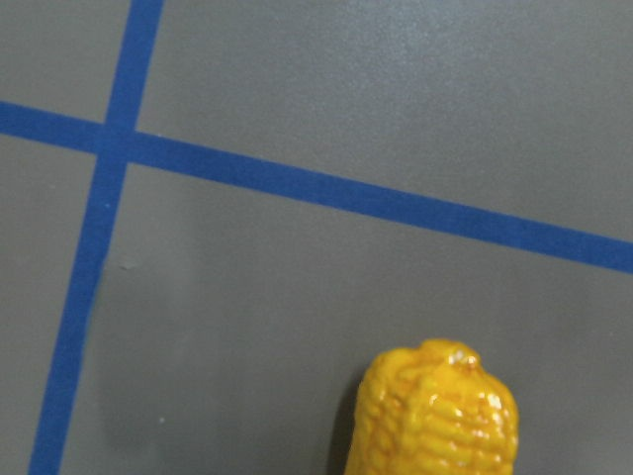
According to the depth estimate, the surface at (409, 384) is 119 mm from the camera.
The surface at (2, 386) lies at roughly 148 mm from the camera.
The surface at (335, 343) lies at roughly 150 mm from the camera.
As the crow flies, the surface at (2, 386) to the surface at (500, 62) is 193 mm.
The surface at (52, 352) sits 148 mm from the camera.
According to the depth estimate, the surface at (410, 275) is 150 mm from the camera.
